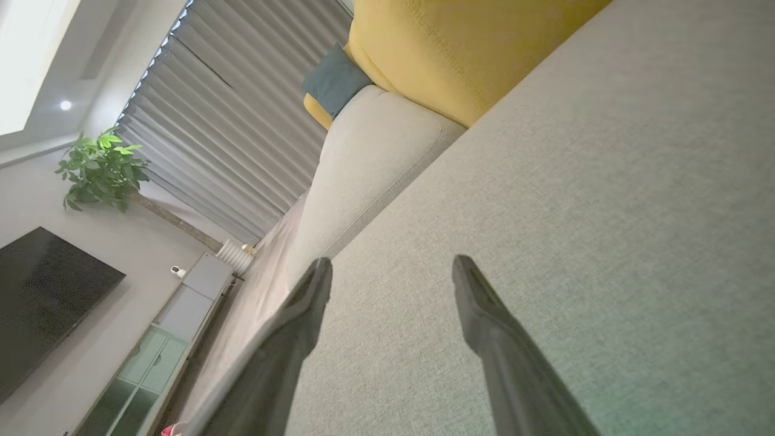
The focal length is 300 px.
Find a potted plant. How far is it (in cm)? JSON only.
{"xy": [103, 169], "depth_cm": 267.3}
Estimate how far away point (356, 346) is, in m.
0.264
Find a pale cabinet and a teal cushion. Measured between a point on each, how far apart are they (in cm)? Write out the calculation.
Pale cabinet: pixel (182, 315), depth ≈ 239.7 cm
Teal cushion: pixel (336, 82), depth ≈ 245.8 cm
Gap in the image plane ≈ 229.5 cm
Depth gap = 245.8 - 239.7 = 6.1 cm
Straight-line distance = sqrt(gap in the image plane^2 + depth gap^2) = sqrt(229.5^2 + 6.1^2) = 229.6 cm
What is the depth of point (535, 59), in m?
0.461
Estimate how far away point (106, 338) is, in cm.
216.2
